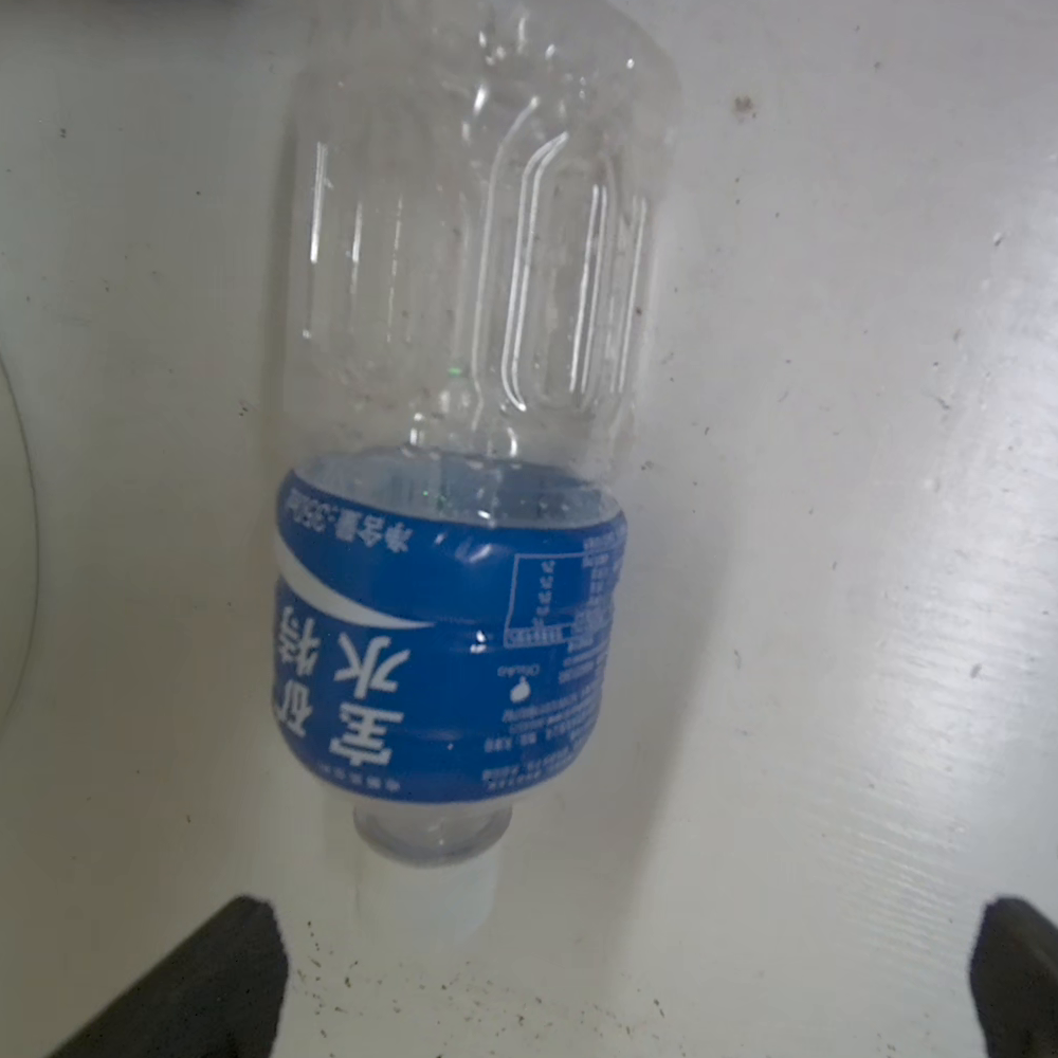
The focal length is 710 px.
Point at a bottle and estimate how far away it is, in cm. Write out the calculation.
Pixel: (417, 276)
Edges: (284, 391), (628, 431)
Size in the image = √((628 − 284)² + (431 − 391)²) = 346 px
Real size ≈ 8.0 cm
Depth = focal length × real size ÷ size in the image = 710 × 8.0 ÷ 346 = 16.4 cm
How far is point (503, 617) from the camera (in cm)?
11.7
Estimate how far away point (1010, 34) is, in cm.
13.7
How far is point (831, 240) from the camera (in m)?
0.15
